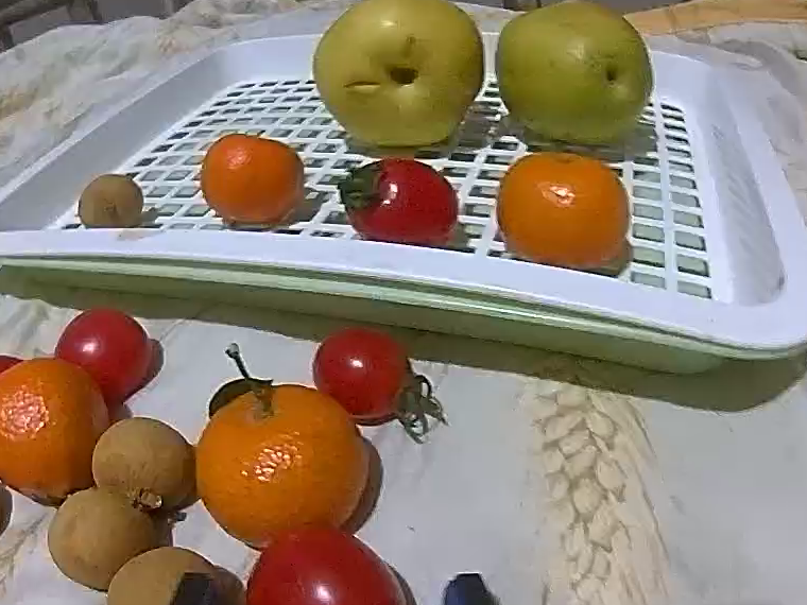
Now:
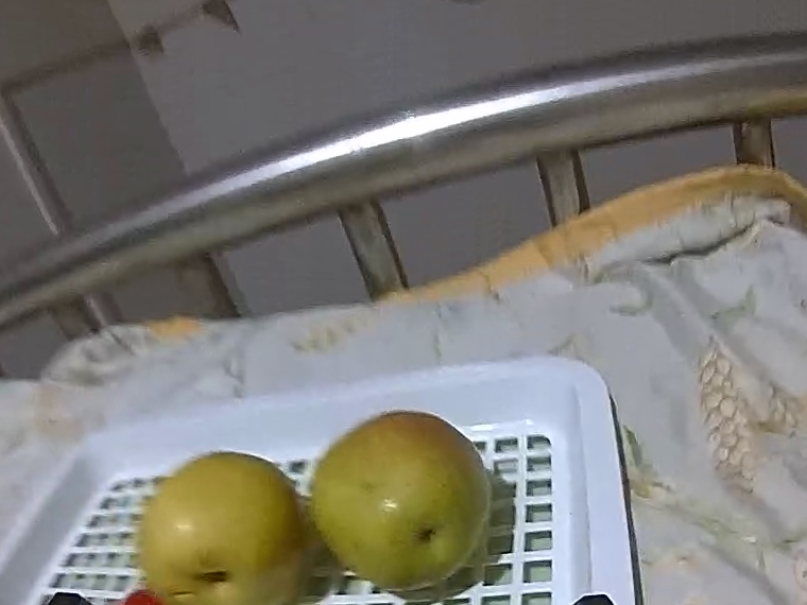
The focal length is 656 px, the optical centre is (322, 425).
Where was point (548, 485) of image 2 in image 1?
[683, 129]
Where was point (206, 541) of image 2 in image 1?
[411, 34]
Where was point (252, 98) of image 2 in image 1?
out of view
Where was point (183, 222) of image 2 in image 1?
out of view
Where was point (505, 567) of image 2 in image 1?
[652, 159]
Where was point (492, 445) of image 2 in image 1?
hidden
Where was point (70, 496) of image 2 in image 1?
[198, 81]
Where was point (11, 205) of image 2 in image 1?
out of view
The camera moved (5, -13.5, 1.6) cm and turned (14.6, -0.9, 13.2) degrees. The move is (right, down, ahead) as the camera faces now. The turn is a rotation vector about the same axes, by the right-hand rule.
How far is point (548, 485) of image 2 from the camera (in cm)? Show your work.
Same point in image 1: (683, 129)
Lens distortion: too large to triangulate
Estimated depth ≈ 27.0 cm
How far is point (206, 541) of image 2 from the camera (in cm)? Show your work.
Same point in image 1: (411, 34)
Lens distortion: too large to triangulate
Estimated depth ≈ 23.0 cm
